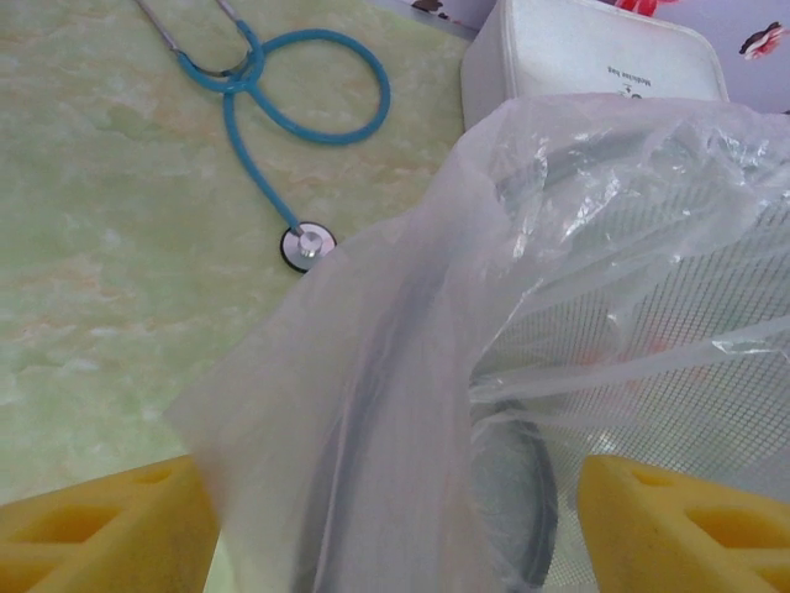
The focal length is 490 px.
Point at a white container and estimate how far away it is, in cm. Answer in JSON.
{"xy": [536, 48], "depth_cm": 42.3}
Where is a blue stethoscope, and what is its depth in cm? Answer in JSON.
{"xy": [305, 241], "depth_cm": 38.8}
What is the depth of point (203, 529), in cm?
8.8
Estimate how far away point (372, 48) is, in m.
0.480
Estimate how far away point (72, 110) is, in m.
0.371
